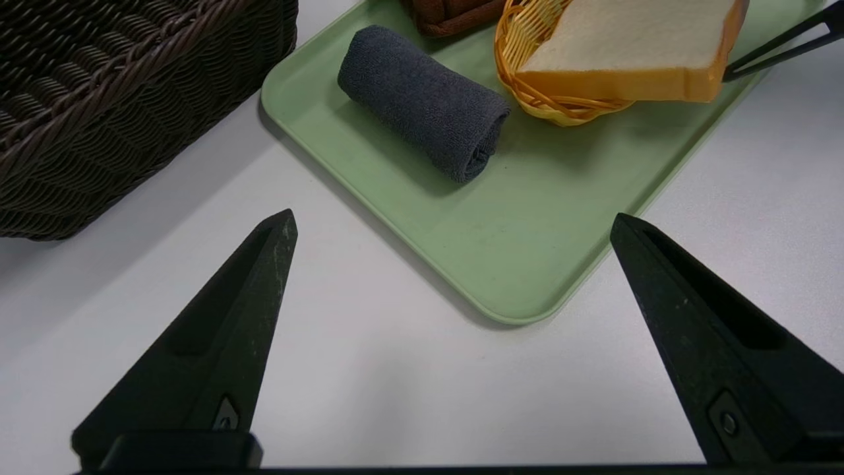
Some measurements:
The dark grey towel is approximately 5.1cm in width.
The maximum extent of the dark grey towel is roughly 11.7cm.
